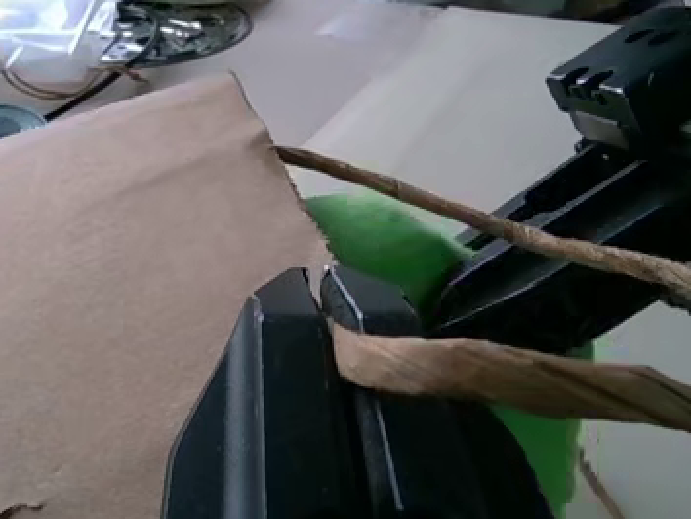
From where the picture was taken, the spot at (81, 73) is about 0.555 m away.
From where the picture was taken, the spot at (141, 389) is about 0.114 m away.
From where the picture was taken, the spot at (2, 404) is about 0.119 m away.
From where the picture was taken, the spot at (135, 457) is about 0.105 m away.
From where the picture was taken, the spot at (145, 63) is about 0.608 m away.
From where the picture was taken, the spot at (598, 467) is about 0.258 m away.
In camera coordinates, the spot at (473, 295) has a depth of 0.158 m.
